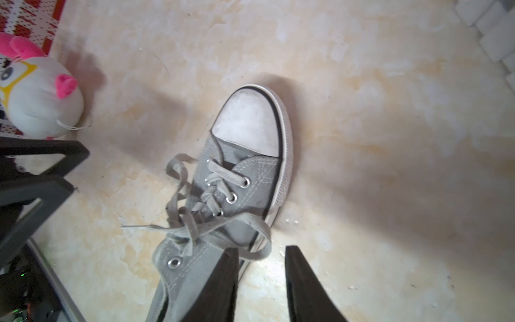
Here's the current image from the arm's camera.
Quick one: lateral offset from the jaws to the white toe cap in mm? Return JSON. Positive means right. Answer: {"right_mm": -12}
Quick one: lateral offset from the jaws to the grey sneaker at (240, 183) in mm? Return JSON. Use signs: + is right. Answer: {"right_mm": -17}
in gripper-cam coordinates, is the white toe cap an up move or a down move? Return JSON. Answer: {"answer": "up"}
